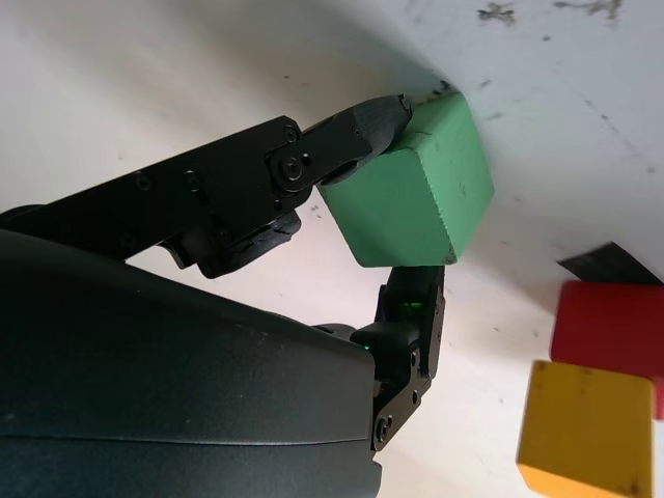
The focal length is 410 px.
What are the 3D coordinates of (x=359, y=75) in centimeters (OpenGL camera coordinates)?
(0.8, 7.3, -17.0)

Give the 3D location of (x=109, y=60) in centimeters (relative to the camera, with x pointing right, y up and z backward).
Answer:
(-12.9, 10.6, -22.5)

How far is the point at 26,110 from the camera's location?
0.31 metres

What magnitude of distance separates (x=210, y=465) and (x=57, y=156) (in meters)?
0.39

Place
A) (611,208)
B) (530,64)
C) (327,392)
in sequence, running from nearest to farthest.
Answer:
(327,392) → (530,64) → (611,208)

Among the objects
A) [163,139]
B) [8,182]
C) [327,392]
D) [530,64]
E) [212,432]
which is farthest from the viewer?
[8,182]

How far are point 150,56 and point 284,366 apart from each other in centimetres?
20.3

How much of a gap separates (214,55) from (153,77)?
0.05 metres

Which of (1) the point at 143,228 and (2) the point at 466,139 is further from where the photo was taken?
(2) the point at 466,139

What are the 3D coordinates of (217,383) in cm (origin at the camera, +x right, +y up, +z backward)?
(-1.9, -2.1, -6.3)

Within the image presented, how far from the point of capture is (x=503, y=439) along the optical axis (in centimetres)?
41.8

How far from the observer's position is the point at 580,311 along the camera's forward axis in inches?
7.80

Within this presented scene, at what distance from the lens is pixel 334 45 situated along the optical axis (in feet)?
0.54

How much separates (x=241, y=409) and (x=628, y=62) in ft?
0.49

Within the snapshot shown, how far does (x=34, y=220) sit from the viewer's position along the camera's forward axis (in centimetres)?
6.2

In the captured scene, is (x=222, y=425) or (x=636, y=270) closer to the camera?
(x=222, y=425)

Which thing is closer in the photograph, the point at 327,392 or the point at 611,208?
the point at 327,392

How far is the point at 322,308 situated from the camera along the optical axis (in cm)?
36.6

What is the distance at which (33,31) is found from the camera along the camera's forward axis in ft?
0.76

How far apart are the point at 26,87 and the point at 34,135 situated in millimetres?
67

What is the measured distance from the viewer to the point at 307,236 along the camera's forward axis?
28.2cm

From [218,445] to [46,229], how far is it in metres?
0.04

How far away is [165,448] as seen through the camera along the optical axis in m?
0.06
